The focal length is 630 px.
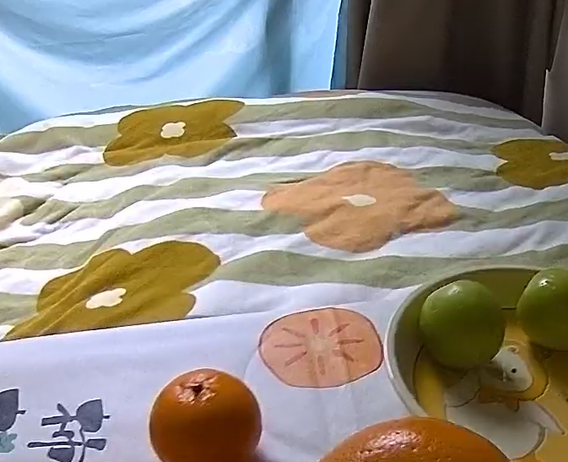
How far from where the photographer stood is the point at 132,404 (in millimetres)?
376

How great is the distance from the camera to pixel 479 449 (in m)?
0.122

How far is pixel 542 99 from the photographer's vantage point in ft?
5.003

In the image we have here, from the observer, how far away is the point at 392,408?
0.359 m

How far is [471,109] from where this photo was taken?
1.368 meters

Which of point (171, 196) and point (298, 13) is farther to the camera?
point (298, 13)

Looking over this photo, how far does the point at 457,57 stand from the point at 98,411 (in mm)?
1416

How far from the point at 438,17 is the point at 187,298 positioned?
107.2 cm

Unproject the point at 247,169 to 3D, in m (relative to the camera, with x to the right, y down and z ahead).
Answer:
(-0.065, -0.108, 1.094)

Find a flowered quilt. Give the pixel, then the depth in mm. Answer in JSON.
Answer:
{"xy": [175, 201], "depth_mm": 1008}

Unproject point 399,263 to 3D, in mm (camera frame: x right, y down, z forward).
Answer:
(154, 42, 834)

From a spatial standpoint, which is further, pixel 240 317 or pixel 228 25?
pixel 228 25

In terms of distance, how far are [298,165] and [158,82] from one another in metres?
0.709

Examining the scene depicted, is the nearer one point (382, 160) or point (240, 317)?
point (240, 317)

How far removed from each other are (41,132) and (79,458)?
3.600 feet

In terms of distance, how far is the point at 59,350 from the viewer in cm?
42.8

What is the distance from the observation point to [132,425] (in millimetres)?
360

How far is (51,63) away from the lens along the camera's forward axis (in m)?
1.560
